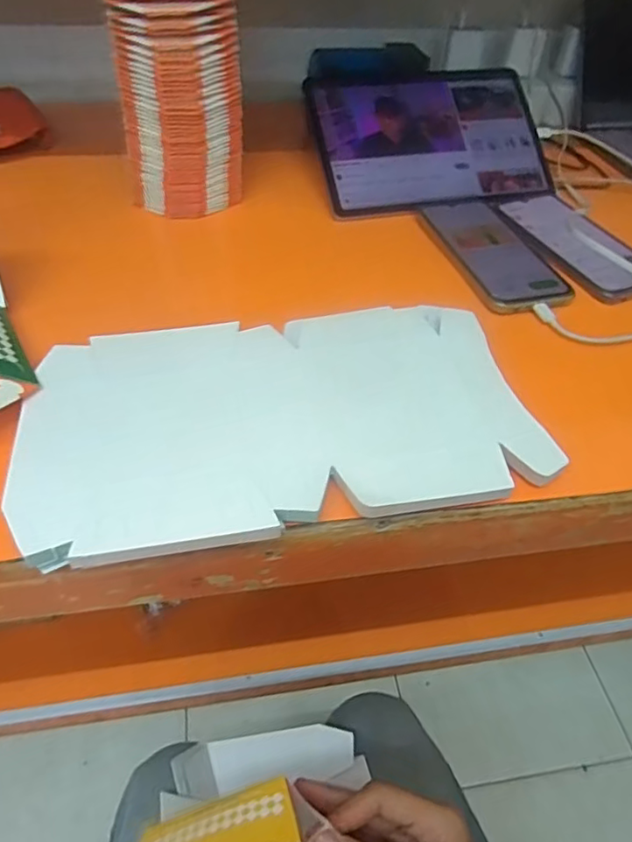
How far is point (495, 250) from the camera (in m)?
0.525
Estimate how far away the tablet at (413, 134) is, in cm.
61.0
